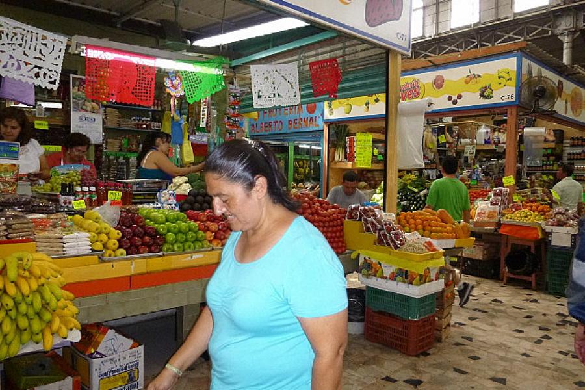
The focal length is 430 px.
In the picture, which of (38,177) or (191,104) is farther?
(191,104)

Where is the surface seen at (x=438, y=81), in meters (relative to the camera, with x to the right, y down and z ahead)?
(2.90, -2.25, 8.54)

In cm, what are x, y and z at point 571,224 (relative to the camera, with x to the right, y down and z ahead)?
(419, 44, 645)

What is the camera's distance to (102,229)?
3072 mm

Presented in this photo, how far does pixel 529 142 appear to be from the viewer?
10.6m

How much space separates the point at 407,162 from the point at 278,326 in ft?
14.5

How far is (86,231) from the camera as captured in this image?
3.04 metres

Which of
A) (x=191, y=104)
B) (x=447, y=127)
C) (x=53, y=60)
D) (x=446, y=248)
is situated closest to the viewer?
(x=53, y=60)

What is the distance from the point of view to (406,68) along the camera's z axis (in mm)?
8969

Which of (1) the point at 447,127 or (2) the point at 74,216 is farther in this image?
(1) the point at 447,127

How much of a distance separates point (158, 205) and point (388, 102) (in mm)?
3072

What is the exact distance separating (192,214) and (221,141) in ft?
7.51

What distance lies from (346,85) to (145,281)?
5.55 metres

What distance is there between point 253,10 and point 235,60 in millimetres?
794

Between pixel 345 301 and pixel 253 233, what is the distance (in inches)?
15.3

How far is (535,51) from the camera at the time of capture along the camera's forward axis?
7.89m

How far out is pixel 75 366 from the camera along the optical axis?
10.1 feet

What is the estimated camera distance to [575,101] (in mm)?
10609

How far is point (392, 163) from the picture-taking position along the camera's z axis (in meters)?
5.46

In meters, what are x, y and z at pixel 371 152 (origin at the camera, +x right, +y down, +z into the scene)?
(1.73, -0.93, 9.39)

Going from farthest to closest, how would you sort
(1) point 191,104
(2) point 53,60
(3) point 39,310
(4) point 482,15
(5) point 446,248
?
(4) point 482,15 > (1) point 191,104 > (5) point 446,248 > (2) point 53,60 > (3) point 39,310

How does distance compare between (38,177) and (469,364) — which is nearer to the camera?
(469,364)

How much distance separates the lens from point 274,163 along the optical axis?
1.53m
